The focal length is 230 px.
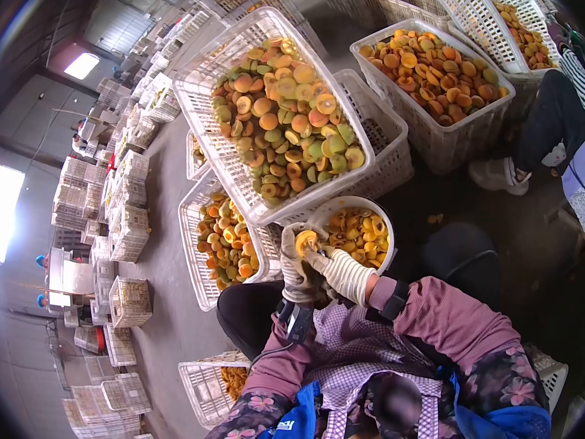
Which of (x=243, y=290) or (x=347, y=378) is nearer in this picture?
(x=347, y=378)

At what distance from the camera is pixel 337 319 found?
0.487m

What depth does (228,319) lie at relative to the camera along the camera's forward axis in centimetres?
44.8

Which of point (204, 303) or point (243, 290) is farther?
point (204, 303)

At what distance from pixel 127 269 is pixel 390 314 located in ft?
8.636

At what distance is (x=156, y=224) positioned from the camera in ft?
5.515

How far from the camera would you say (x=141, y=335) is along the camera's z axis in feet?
5.163

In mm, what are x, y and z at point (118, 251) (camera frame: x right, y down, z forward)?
(-1667, 296, 1656)

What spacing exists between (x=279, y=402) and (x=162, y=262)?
1.557 meters

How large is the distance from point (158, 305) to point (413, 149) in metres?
1.872

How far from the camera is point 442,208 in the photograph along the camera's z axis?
817 millimetres

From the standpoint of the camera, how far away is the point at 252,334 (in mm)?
456

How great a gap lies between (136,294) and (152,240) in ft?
1.641

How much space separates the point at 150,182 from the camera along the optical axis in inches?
77.84

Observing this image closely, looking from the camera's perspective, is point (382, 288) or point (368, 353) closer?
point (382, 288)

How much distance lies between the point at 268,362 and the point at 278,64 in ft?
2.333

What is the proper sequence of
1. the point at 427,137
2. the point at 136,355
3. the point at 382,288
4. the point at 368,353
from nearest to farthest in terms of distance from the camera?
1. the point at 382,288
2. the point at 368,353
3. the point at 427,137
4. the point at 136,355

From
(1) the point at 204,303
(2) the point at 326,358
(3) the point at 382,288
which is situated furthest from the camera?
(1) the point at 204,303

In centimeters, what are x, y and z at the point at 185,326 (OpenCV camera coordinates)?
(-67.9, 66.7, 117.5)

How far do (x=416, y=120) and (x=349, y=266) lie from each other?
51.8 cm

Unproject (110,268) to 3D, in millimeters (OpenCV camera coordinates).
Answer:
(-2557, 660, 2313)

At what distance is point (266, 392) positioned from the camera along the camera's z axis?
28.9 centimetres

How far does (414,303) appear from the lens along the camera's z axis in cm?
26.0
